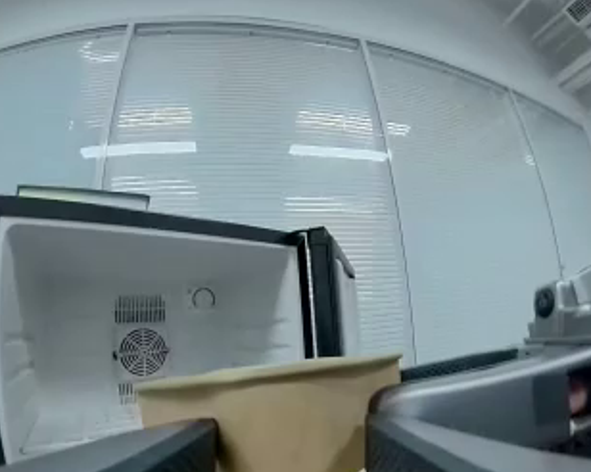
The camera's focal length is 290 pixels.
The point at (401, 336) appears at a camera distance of 969 millimetres.
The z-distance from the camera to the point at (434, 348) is 987 millimetres.
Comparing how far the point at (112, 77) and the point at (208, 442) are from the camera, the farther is the point at (112, 77).
